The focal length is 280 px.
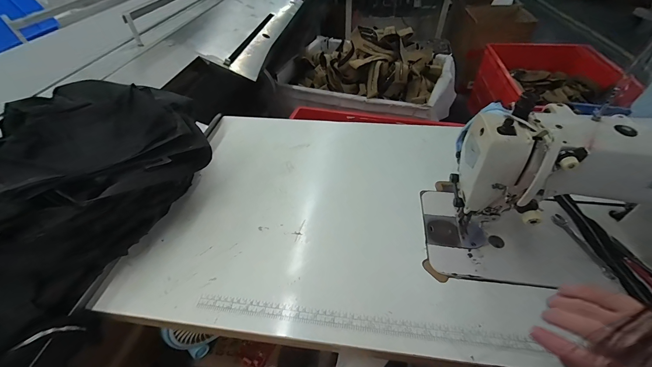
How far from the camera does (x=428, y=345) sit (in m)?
0.372

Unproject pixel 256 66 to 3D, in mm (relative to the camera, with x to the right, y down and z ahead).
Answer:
(-291, -491, 1192)

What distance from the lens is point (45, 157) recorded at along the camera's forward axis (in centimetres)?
40.8

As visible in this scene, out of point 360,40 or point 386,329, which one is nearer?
point 386,329

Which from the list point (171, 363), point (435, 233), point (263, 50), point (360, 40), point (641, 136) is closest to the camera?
point (641, 136)

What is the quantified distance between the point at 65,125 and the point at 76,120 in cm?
1.8

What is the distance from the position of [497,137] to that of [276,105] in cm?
132.7

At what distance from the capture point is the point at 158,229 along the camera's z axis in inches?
20.75

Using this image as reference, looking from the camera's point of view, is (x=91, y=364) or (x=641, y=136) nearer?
(x=641, y=136)

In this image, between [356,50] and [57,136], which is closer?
[57,136]

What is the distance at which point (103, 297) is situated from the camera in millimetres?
429

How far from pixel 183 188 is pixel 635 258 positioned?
76.7 centimetres

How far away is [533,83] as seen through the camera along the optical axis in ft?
7.000

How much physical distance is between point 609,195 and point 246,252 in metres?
0.510

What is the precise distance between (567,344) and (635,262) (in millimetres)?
366

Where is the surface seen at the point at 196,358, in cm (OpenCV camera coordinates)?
(-31.0, 41.9, 68.0)

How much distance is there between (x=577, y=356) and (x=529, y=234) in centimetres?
30.4

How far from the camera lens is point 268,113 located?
4.983ft

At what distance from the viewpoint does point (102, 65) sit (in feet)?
2.939

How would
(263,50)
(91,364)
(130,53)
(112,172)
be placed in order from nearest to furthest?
(112,172) → (91,364) → (130,53) → (263,50)

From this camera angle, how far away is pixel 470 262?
1.498ft

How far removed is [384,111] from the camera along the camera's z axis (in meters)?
1.357

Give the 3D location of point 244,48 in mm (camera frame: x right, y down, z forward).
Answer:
(-385, -635, 1336)
